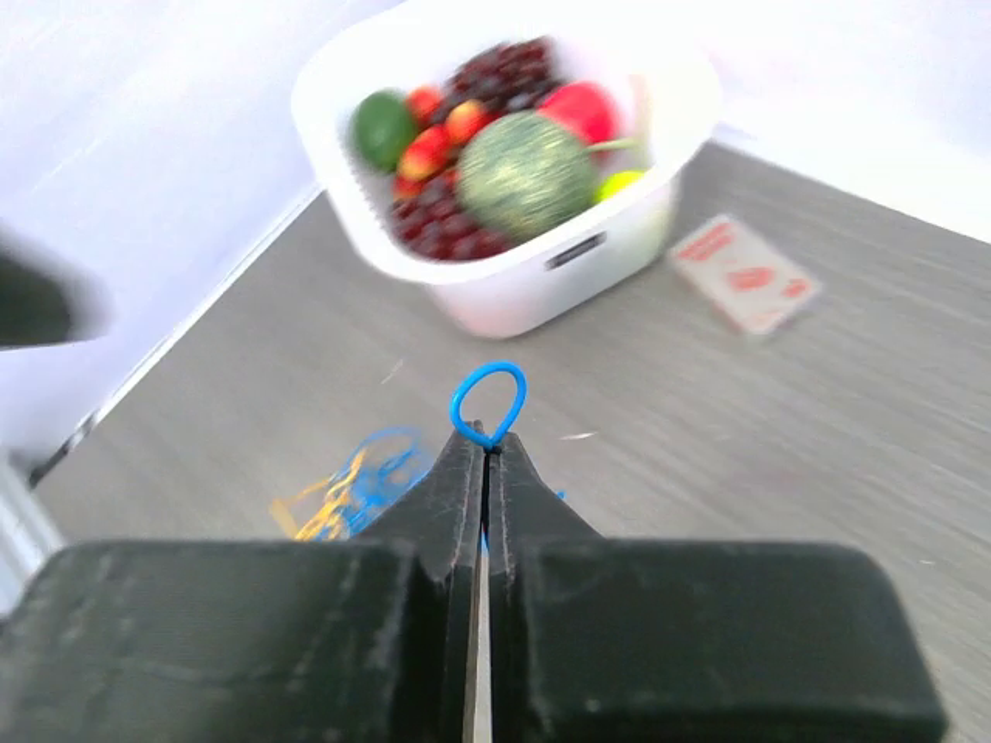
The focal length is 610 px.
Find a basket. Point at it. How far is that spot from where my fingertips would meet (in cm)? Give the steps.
Where the fingertips would meet: at (486, 444), depth ≈ 14.9 cm
Basket: at (661, 81), depth ≈ 48.0 cm
Ahead = object depth − fingertip depth = 48.0 − 14.9 = 33.1 cm
Right of the fingertips ≈ 13.3 cm
Down from the fingertips ≈ -24.9 cm
Total distance = √(ahead² + right² + down²) = √(33.1² + 13.3² + (-24.9)²) = 43.5 cm
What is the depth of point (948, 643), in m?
0.383
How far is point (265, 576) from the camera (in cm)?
3.4
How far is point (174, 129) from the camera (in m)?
0.613
